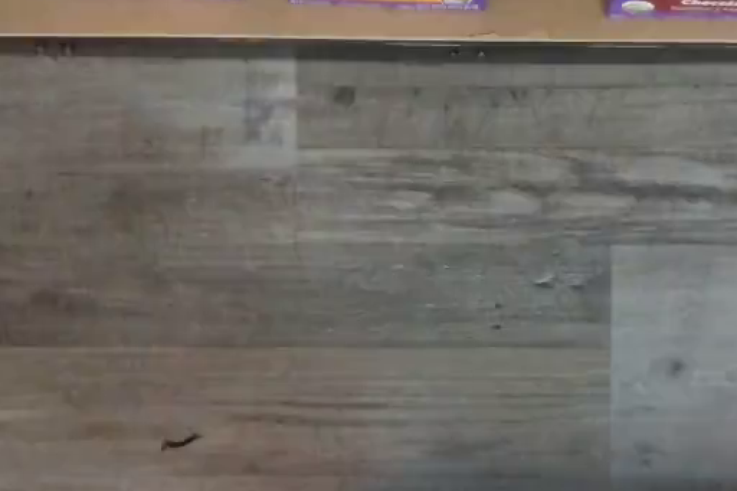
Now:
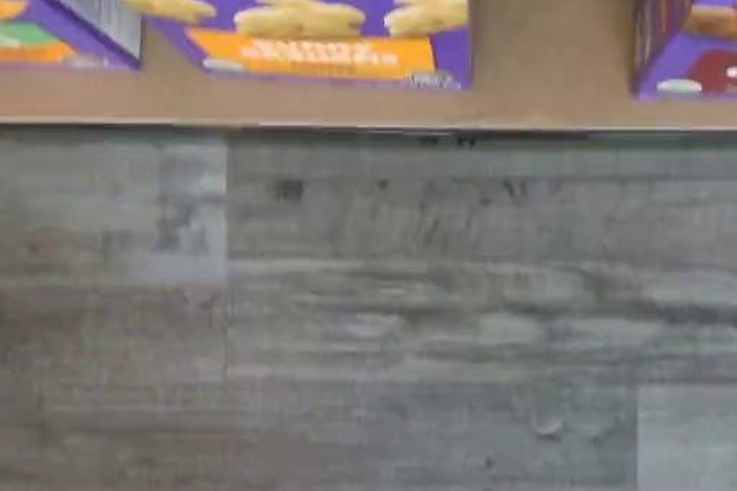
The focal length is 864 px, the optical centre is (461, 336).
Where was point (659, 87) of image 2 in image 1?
[624, 6]
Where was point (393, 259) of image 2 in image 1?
[424, 149]
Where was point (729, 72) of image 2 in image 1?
out of view
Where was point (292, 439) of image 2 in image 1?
[347, 288]
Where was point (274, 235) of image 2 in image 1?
[332, 130]
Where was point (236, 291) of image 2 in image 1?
[304, 174]
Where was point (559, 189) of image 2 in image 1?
[552, 94]
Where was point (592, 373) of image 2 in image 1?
[576, 236]
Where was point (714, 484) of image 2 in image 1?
[669, 321]
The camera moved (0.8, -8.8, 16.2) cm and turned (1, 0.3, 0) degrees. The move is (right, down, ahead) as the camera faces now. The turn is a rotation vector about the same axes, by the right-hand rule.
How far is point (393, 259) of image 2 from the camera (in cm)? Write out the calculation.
Same point in image 1: (424, 149)
Lens distortion: small
Corrected for the turn = (424, 149) rotated by (-1, -0.3, 0) degrees = (420, 165)
Shift in y = 165 − 259 = -94 px
Pixels from centre = 165 − 336 = -171 px
Depth = (focal length × move down − pixels from centre × move ahead) ÷ shift = (864 × (-8.8) − (-171) × 16.2) ÷ (-94) = (-7603.2 − (-2770.2)) ÷ (-94) = -4833 ÷ (-94) = 51.4 cm
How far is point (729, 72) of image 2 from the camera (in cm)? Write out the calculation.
Same point in image 1: out of view, so can't triangulate
Depth ≈ 39.7 cm
